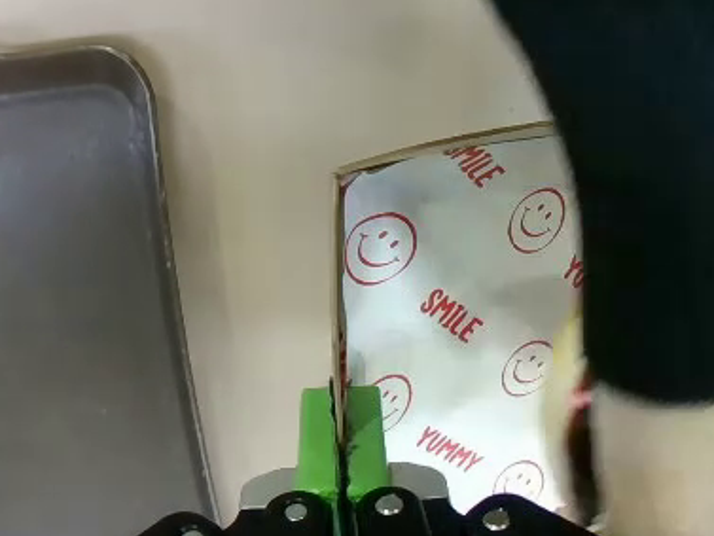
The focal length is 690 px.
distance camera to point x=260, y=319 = 36.3 centimetres
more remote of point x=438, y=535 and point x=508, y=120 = point x=508, y=120
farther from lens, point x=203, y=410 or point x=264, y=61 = point x=203, y=410
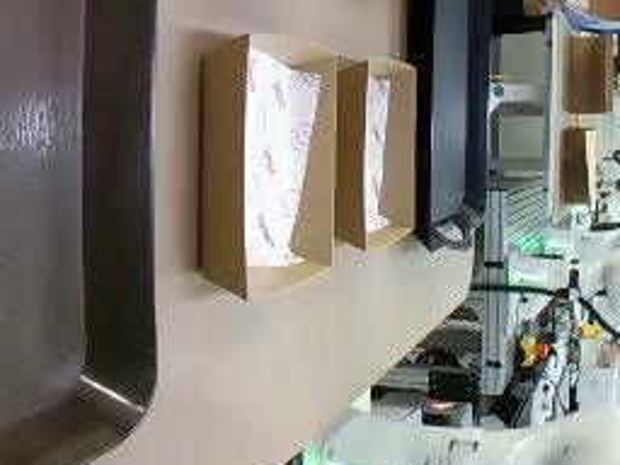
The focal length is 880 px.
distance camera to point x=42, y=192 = 34.8 centimetres
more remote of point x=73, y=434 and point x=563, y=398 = point x=563, y=398
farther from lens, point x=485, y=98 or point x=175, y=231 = point x=485, y=98
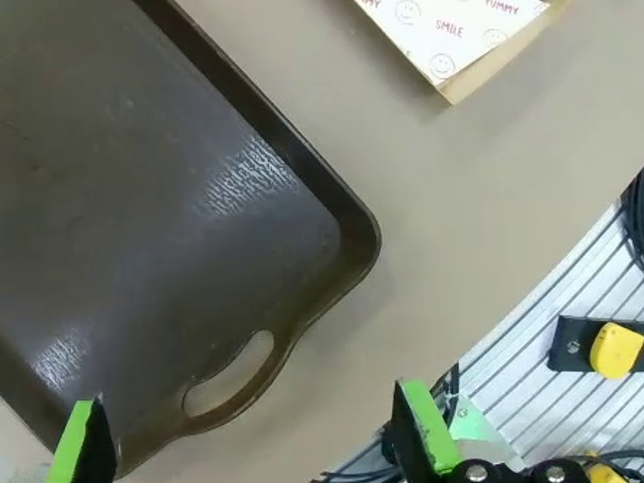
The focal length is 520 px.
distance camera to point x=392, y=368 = 36.6 centimetres
